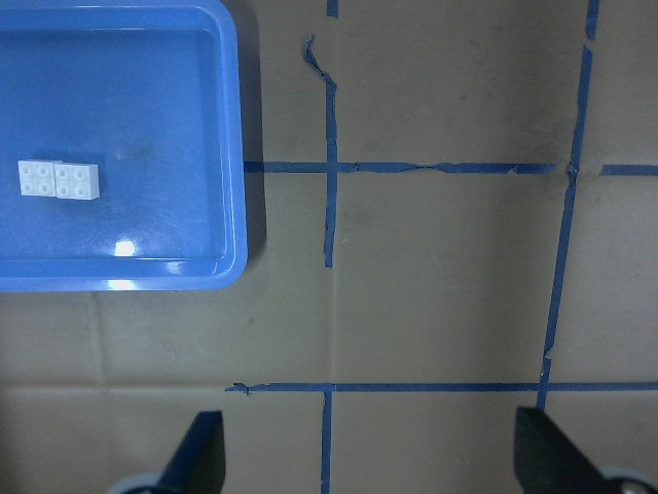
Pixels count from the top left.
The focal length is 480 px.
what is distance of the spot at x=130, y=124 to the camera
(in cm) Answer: 44.8 cm.
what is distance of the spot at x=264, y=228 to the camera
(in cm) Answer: 47.4 cm.
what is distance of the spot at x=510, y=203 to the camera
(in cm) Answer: 47.2 cm.
